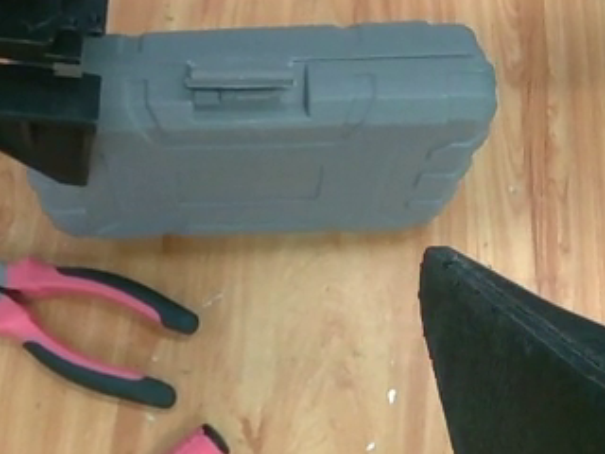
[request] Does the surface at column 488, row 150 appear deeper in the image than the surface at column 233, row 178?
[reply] yes
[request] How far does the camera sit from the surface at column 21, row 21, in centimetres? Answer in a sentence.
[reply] The camera's distance to the surface at column 21, row 21 comes out to 21.5 cm.
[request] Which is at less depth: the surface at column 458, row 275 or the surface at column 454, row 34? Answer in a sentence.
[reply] Of the surface at column 458, row 275 and the surface at column 454, row 34, nearest the camera position is the surface at column 458, row 275.
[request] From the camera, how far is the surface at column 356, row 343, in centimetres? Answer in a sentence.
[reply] In this image, the depth of the surface at column 356, row 343 is roughly 38.6 cm.
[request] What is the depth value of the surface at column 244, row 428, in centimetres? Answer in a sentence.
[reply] The camera is separated from the surface at column 244, row 428 by 37.4 cm.
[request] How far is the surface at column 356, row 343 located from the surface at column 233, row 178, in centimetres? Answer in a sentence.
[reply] Taking depth into account, the surface at column 356, row 343 and the surface at column 233, row 178 are 11.7 cm apart.
